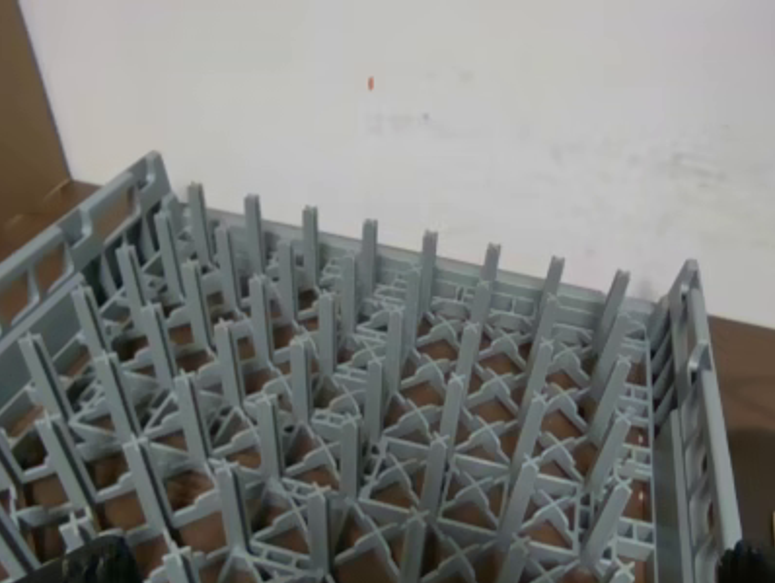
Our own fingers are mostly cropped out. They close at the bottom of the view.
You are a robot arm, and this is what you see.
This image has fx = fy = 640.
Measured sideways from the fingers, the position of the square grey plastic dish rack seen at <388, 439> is 2.4cm left.
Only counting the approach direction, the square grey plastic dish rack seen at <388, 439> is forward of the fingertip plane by 30.9cm.
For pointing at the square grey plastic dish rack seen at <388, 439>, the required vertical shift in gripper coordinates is down.
